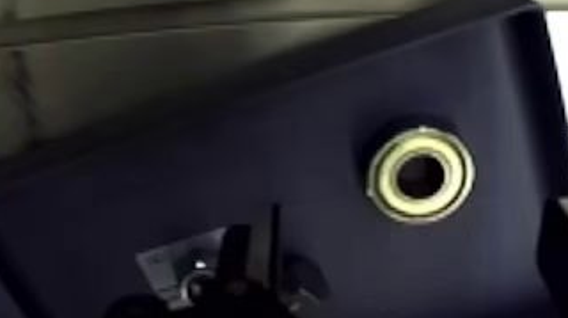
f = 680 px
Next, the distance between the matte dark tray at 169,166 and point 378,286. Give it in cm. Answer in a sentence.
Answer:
Going straight from the matte dark tray at 169,166 to point 378,286 covers 8.8cm.
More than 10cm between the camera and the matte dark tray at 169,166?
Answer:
Yes
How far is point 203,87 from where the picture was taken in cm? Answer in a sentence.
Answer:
Point 203,87 has a depth from the camera of 21.6cm.
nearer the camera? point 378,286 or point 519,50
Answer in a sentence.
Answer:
The nearer to the camera, of point 378,286 and point 519,50, is point 519,50.
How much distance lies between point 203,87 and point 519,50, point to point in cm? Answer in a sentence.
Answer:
Point 519,50 lies at a distance from point 203,87 of about 10.1cm.
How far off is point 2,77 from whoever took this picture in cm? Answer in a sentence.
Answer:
By my estimate, point 2,77 is 21.8cm from the camera.
